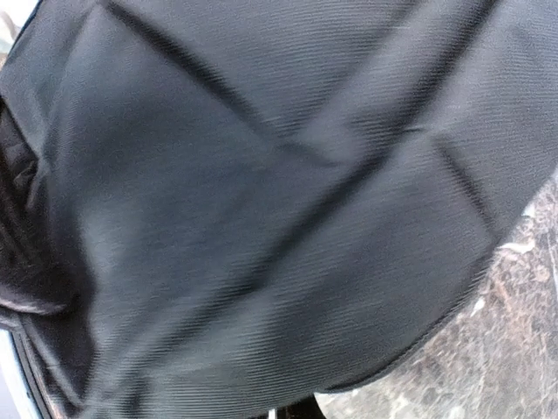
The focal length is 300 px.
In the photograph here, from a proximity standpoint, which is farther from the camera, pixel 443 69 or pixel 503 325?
pixel 503 325

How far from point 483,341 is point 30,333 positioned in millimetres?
179

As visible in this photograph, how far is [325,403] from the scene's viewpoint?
125 mm

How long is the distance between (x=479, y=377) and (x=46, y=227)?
194mm

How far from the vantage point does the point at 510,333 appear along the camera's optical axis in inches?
3.87

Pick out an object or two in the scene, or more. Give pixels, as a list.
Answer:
- student bag (261, 192)

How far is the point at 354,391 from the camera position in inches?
4.77

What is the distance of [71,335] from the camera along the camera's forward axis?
0.074 metres

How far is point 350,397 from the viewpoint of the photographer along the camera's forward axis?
0.398 feet

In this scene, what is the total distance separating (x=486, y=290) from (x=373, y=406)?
0.248 feet

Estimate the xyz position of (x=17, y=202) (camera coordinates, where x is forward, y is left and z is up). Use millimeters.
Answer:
(84, 95, 3)

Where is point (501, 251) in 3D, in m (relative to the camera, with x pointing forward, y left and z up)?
(0.105, -0.103, -0.019)

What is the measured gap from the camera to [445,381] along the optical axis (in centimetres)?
10.7

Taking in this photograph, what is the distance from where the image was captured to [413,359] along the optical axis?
114 mm

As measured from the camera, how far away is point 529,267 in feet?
0.325

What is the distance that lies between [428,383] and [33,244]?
6.76 inches
